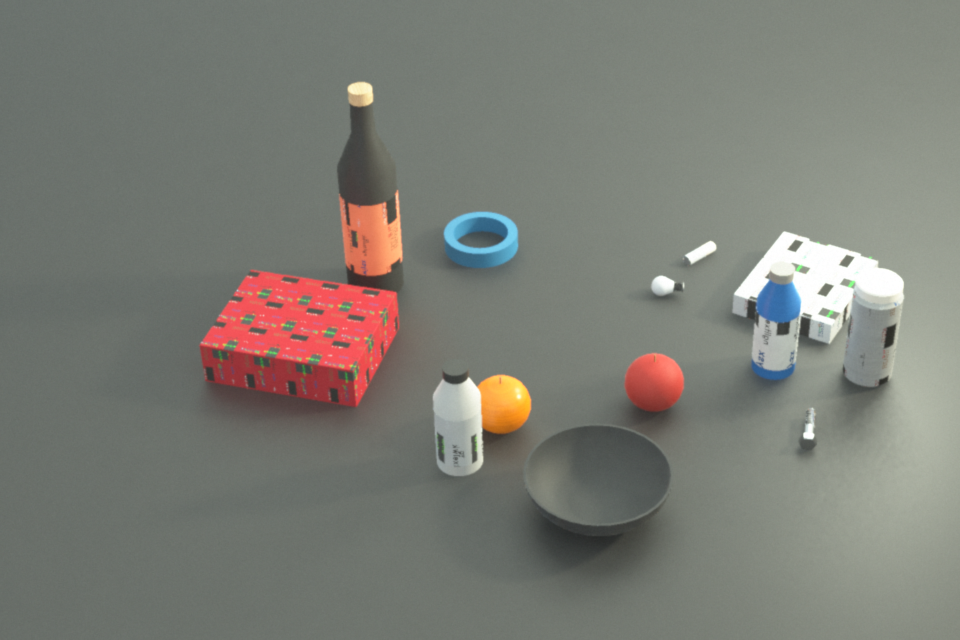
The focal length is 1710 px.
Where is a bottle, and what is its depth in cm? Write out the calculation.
Pixel: (369, 201)
Edge pixels: (339, 190), (396, 185)
Size in pixels = sqrt((396 - 339)**2 + (190 - 185)**2) = 57 px
True size ~ 7.3 cm
Depth = focal length * true size / size in pixels = 1710 * 7.3 / 57 = 219.0 cm
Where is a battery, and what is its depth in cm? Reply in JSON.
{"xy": [699, 253], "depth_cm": 233.2}
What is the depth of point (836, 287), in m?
2.23
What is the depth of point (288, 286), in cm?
222.1
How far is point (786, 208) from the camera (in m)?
2.44
